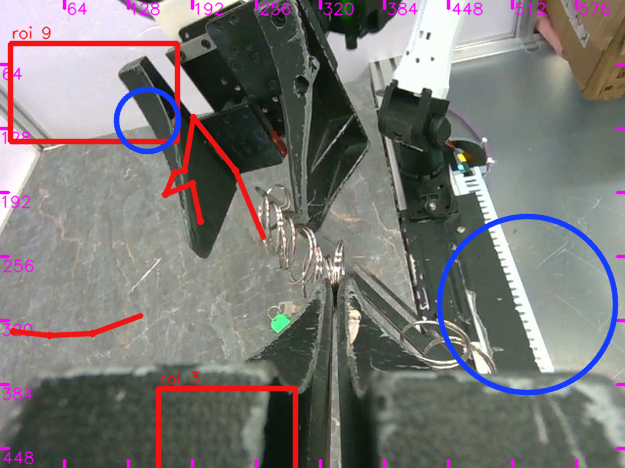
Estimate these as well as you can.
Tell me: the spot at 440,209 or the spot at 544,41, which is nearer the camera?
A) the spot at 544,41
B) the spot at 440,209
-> B
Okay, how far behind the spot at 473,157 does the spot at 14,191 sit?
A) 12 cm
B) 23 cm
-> B
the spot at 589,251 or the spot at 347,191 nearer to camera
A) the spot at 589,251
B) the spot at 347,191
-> A
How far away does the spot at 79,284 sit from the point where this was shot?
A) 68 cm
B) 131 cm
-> A
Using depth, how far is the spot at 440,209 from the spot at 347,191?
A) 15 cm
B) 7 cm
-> A
